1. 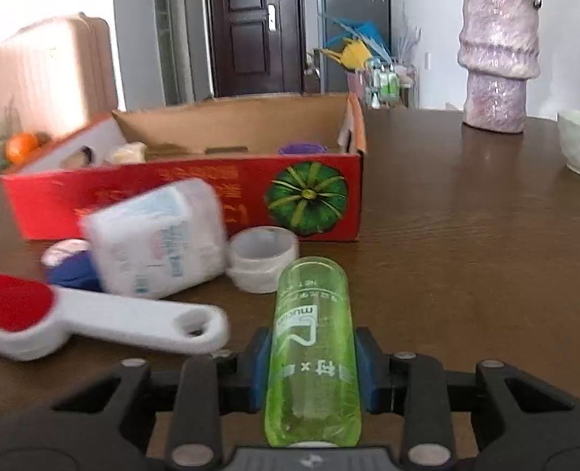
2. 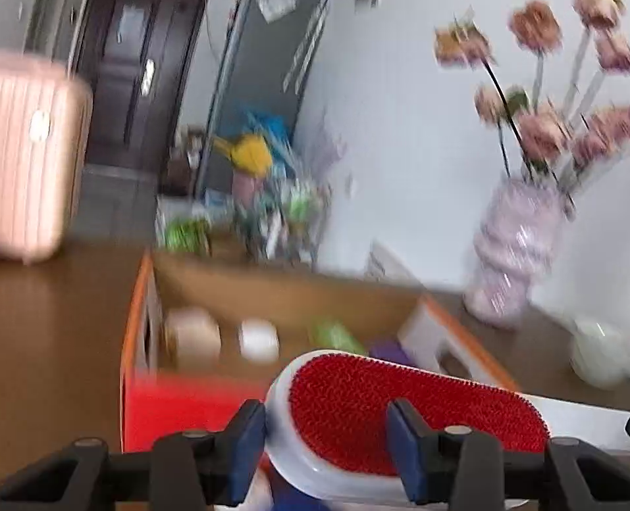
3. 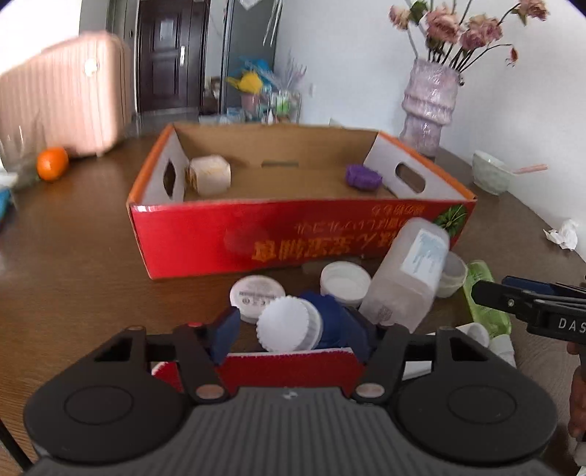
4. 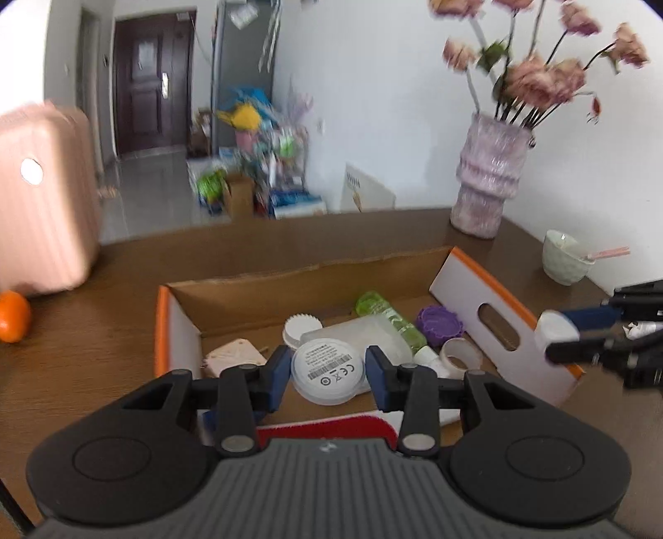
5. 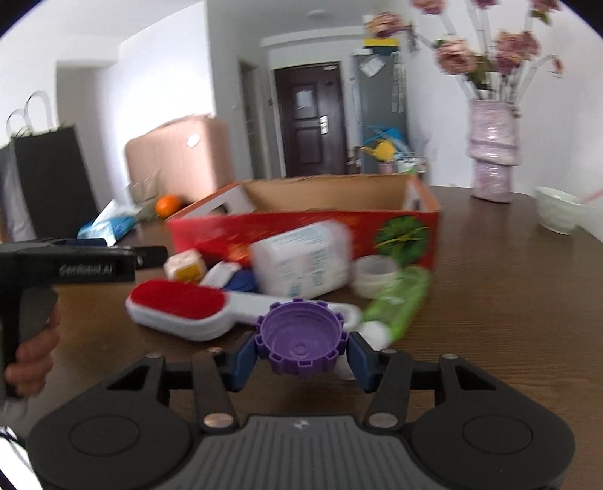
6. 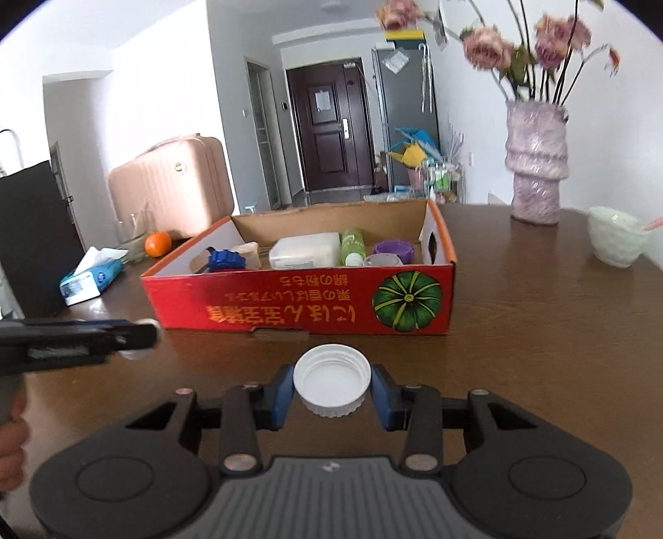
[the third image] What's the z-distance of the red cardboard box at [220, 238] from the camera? 19 cm
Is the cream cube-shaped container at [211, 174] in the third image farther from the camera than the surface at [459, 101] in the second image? no
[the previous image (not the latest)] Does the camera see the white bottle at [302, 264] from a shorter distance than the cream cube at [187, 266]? yes
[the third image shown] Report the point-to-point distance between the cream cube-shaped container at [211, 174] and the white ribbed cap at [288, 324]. 22 cm
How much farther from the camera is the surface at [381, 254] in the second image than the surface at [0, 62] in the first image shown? 114 cm
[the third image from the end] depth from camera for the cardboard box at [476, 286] 33 cm
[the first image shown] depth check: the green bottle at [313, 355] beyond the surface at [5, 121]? no
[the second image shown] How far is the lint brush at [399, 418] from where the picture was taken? 12 cm
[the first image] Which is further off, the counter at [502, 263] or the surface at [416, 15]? the surface at [416, 15]
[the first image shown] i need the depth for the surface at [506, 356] 19 cm
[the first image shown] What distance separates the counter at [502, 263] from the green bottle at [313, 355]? 21 cm
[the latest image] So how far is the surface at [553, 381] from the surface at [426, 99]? 304 cm
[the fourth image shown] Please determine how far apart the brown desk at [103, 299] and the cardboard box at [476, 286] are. 45 cm
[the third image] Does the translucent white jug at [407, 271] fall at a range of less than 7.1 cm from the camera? no
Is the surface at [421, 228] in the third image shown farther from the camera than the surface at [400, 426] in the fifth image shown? yes
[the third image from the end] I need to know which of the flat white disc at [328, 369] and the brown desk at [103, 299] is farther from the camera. the brown desk
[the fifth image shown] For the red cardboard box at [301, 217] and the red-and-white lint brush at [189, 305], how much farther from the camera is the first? 7 cm
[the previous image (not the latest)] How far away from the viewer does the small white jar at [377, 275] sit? 25 cm
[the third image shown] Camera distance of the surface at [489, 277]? 21 cm
